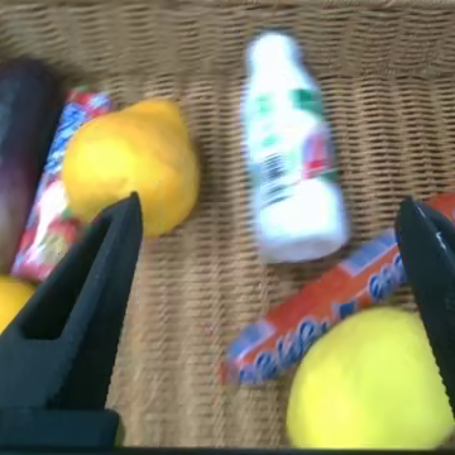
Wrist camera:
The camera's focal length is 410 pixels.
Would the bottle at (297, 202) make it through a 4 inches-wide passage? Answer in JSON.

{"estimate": true}

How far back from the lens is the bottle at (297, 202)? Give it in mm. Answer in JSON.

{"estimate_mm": 209}

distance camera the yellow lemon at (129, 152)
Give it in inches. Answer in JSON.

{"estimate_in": 7.9}

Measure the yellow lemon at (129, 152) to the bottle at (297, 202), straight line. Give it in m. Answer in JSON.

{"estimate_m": 0.087}

